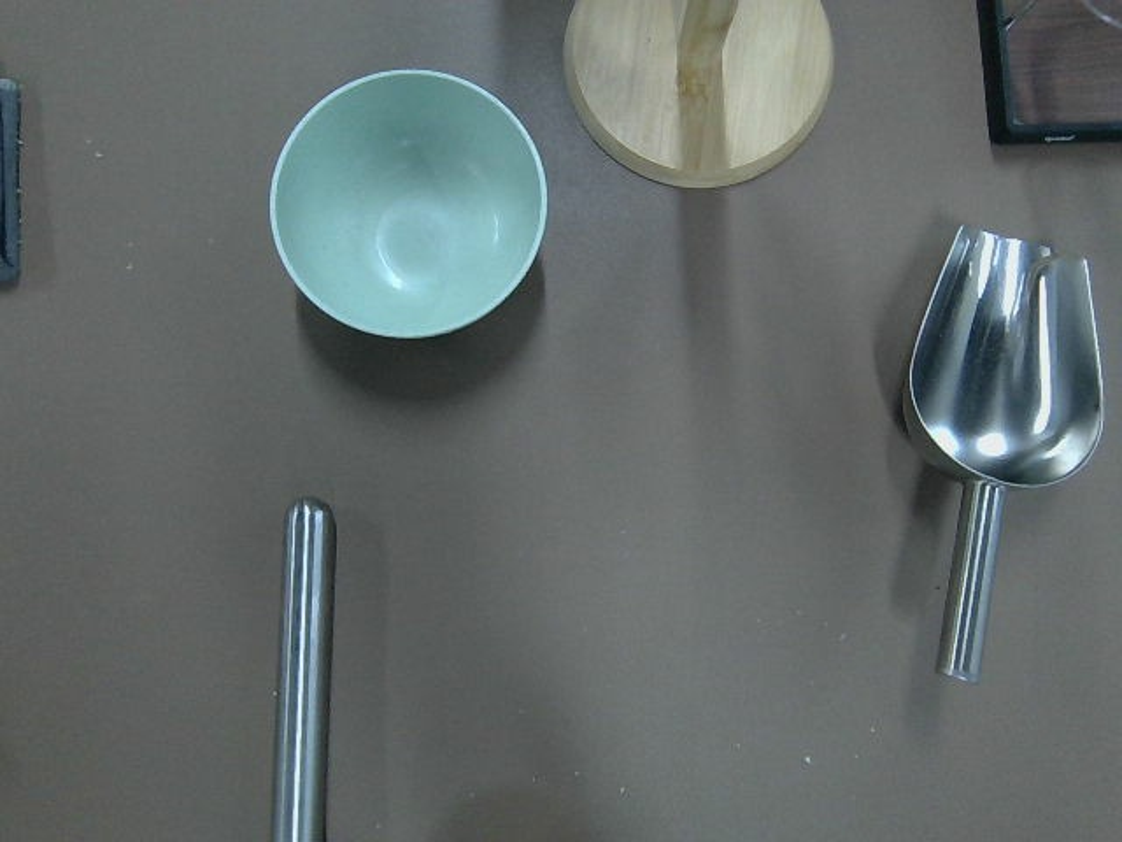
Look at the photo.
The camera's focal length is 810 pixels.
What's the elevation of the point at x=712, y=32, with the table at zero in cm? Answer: Its height is 4.7 cm.
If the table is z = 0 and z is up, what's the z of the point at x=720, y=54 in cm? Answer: It's 1.7 cm up.
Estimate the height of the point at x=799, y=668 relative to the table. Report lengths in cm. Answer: Its height is 0.0 cm.
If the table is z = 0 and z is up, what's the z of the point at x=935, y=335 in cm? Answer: Its height is 2.6 cm.
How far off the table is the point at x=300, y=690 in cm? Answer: Its height is 1.9 cm.
